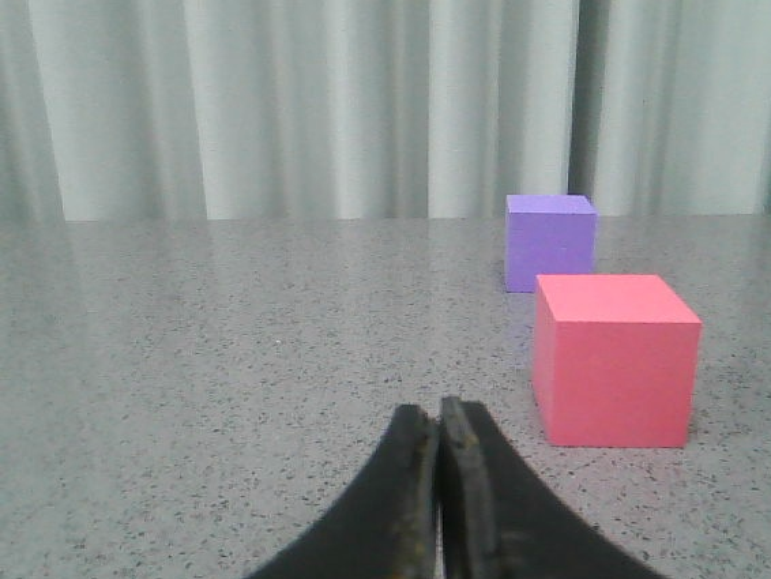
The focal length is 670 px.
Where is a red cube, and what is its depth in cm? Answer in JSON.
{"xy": [616, 345], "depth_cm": 27.9}
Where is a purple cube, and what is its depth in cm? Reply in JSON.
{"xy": [549, 229], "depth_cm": 46.8}
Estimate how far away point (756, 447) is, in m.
0.297
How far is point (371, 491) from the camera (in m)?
0.088
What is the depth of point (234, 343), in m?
0.402
